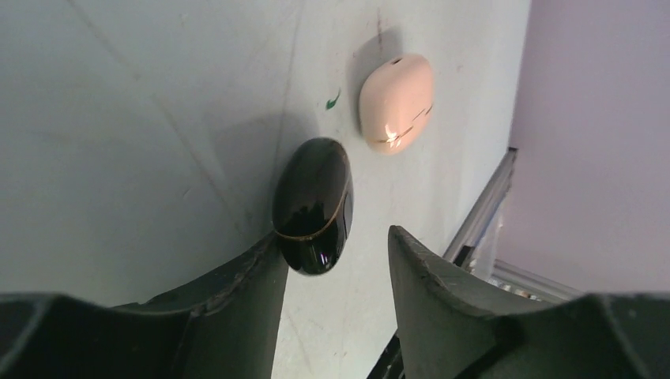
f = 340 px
Query: From where this photo was taken, how far away is the glossy black charging case near (314, 205)? Measure in cm. Roughly is fine.
Result: 12
Query: Find the depth of the metal rail near (482, 213). Measure in cm. Roughly is fine.
Result: 49
Query: Would you say pixel (468, 285) or pixel (309, 104) is farther from the camera?
Result: pixel (309, 104)
Query: Which one is more in the foreground, pixel (435, 168) or pixel (421, 261)?
Result: pixel (421, 261)
Query: Camera-wise, pixel (385, 281) or pixel (639, 180), which is closer?
Result: pixel (385, 281)
Query: Between the metal rail near (482, 213) and the glossy black charging case near (314, 205), what's the distance? Measure in cm. Roughly is fine.
Result: 43
